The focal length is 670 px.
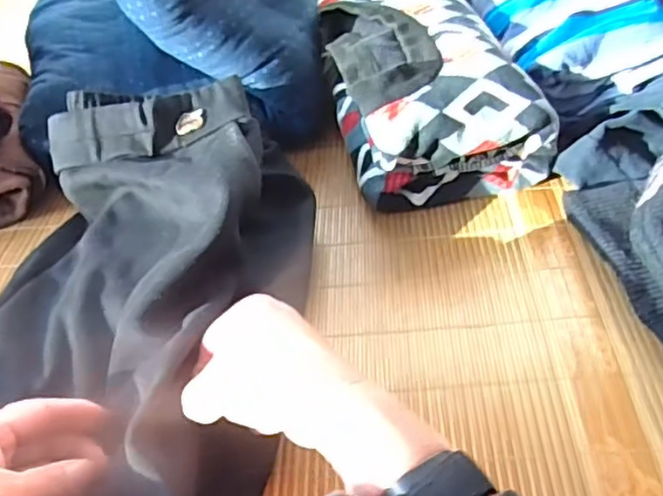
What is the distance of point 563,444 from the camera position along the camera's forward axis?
37.8 centimetres

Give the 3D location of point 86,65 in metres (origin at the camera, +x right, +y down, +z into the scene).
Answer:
(-0.233, -0.174, 0.639)

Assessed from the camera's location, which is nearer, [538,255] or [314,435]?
[314,435]

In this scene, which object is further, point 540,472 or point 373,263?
point 373,263

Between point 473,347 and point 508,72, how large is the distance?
22.7 cm

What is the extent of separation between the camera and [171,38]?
21.82 inches

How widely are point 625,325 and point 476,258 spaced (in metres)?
0.12

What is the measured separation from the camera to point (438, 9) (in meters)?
0.61

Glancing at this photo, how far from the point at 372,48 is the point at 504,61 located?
0.11m

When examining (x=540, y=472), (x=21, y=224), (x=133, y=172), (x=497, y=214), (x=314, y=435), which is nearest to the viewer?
(x=314, y=435)

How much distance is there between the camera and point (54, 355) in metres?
0.42

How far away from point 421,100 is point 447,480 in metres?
0.30

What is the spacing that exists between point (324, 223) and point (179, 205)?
0.14 m

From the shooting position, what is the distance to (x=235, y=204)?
1.460 ft

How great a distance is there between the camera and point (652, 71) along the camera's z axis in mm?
552

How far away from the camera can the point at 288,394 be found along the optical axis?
0.33 m

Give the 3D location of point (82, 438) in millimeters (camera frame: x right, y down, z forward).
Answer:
(-141, 108, 383)

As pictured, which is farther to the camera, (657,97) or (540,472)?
(657,97)

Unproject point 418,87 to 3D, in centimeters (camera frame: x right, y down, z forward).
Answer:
(6.6, -12.2, 50.0)

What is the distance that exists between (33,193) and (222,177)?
0.24 metres

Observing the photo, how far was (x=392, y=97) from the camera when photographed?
493 millimetres

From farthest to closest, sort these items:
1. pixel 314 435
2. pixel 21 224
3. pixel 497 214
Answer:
pixel 21 224 > pixel 497 214 > pixel 314 435

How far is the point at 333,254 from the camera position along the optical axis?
52.8cm
